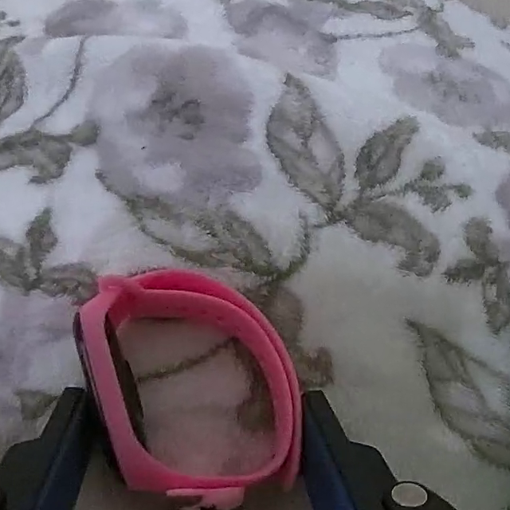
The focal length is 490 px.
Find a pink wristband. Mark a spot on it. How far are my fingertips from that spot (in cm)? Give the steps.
Where the fingertips would meet: at (192, 406), depth ≈ 12.9 cm
Pink wristband: at (159, 294), depth ≈ 12.5 cm
Forward = object depth - fingertip depth = 12.5 - 12.9 = -0.4 cm
Right of the fingertips ≈ -0.8 cm
Down from the fingertips ≈ -3.1 cm
Straight-line distance = sqrt(forward^2 + right^2 + down^2) = sqrt((-0.4)^2 + (-0.8)^2 + (-3.1)^2) = 3.2 cm
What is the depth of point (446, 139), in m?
0.163
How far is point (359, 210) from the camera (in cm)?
15.3
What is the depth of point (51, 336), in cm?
13.2
